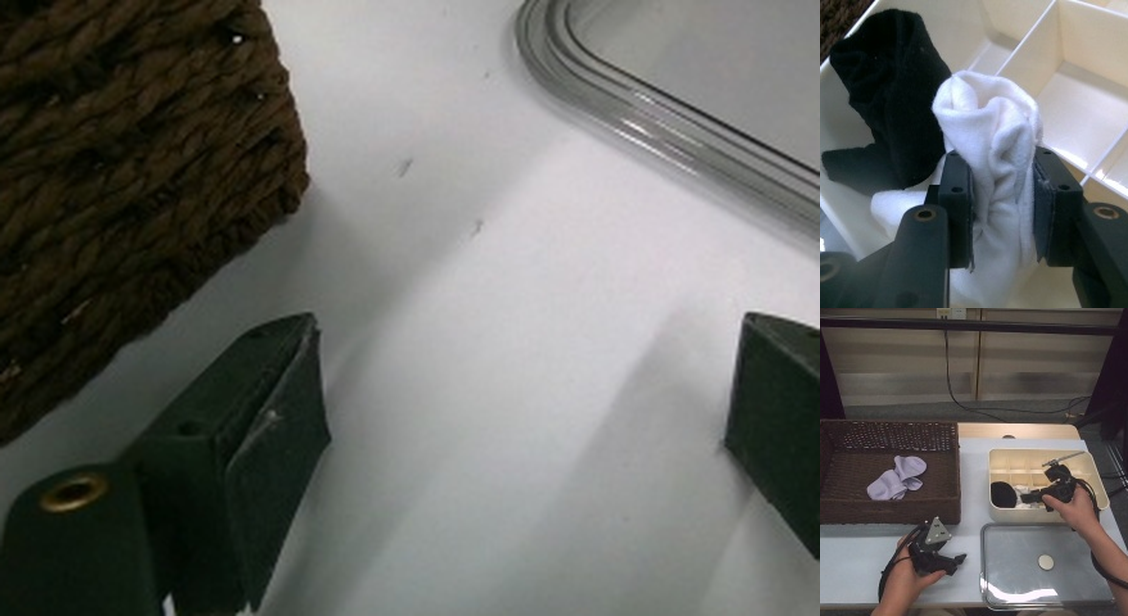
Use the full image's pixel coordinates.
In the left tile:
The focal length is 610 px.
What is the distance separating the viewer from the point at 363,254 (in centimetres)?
12.1

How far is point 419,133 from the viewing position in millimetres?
137

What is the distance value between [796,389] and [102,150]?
0.097 metres

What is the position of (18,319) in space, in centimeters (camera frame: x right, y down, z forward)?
(-5.5, 0.2, 9.1)

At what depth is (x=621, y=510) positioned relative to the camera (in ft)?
0.305

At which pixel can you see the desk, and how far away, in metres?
(492,344), 0.109 metres

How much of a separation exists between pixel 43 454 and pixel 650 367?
0.103 metres

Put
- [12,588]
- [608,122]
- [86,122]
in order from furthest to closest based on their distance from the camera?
1. [608,122]
2. [86,122]
3. [12,588]

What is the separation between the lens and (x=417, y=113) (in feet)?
0.461

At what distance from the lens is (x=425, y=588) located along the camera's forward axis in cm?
9.0

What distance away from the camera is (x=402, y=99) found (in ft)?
0.468

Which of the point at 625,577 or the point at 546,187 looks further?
the point at 546,187

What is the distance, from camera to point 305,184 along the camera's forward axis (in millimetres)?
123

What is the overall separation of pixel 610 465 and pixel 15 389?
0.092 m

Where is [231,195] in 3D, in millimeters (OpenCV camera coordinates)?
(-31, -20, 111)

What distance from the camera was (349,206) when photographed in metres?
0.127

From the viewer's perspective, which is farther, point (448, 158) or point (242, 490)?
point (448, 158)
